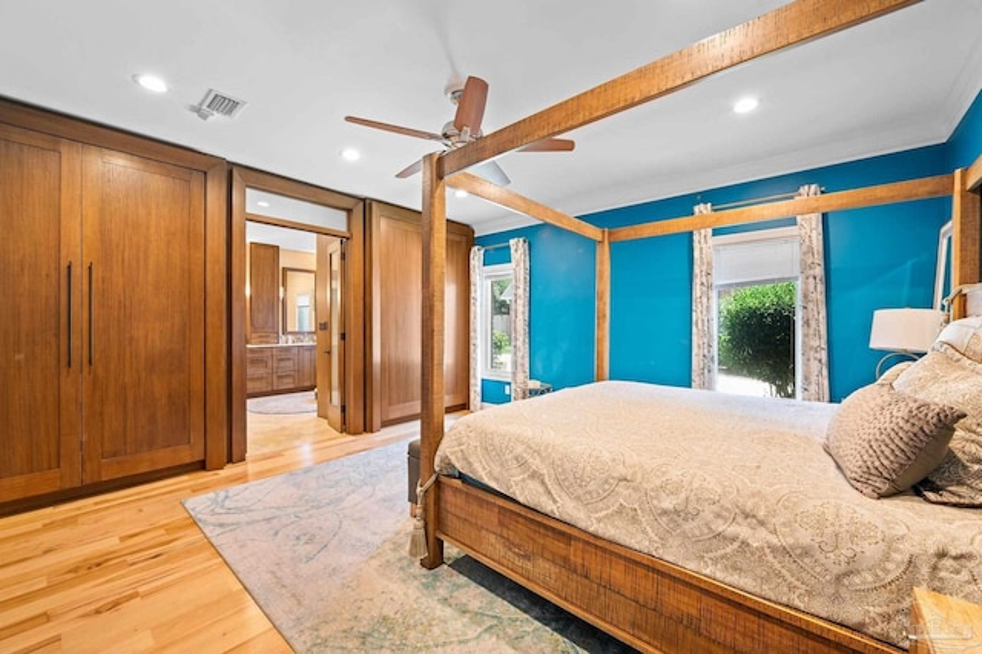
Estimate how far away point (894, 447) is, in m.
1.03
